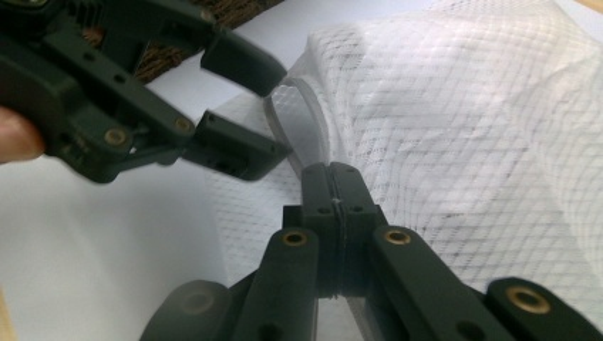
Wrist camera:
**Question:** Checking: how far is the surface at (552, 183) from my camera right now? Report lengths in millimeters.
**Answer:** about 200 mm

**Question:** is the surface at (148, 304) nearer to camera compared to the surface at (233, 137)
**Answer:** no

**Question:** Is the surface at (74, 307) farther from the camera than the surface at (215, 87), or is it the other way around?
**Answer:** the surface at (215, 87)

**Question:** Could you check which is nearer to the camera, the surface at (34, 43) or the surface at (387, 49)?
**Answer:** the surface at (34, 43)

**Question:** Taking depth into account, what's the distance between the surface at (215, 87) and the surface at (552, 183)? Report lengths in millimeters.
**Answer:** about 260 mm

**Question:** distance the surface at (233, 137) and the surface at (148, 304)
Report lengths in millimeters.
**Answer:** about 129 mm

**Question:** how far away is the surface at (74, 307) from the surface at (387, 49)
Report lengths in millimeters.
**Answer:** about 249 mm

